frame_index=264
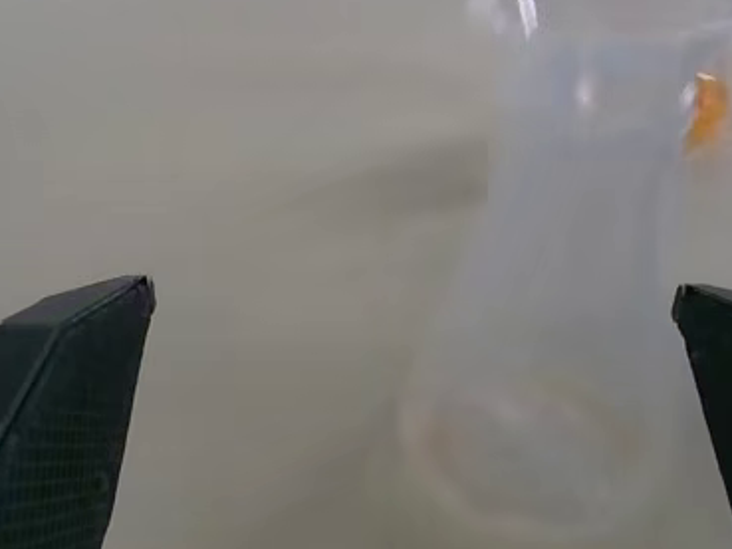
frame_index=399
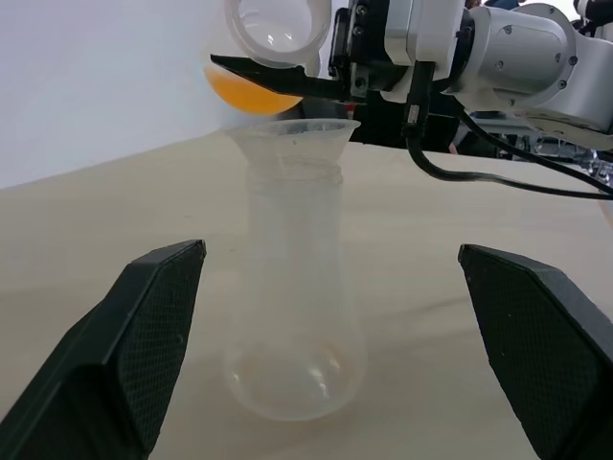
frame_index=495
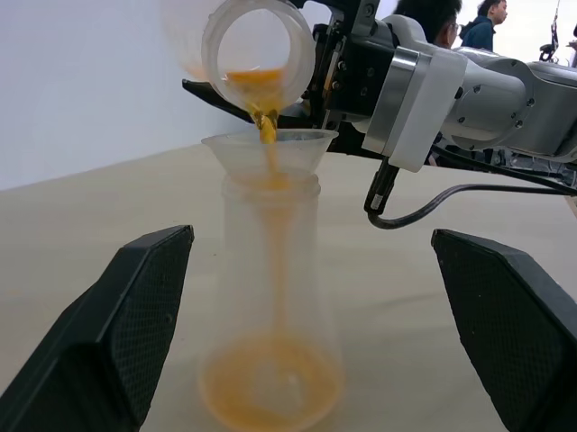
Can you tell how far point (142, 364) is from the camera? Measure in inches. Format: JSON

{"answer_in": 2.7}

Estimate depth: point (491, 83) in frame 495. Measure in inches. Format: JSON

{"answer_in": 7.4}

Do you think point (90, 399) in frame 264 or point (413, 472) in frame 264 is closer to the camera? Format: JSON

{"answer": "point (90, 399) in frame 264"}

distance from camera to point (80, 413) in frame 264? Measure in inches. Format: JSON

{"answer_in": 3.0}

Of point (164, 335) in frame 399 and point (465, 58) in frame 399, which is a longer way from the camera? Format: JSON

{"answer": "point (465, 58) in frame 399"}

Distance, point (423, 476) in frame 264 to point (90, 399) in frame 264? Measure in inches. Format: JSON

{"answer_in": 7.1}

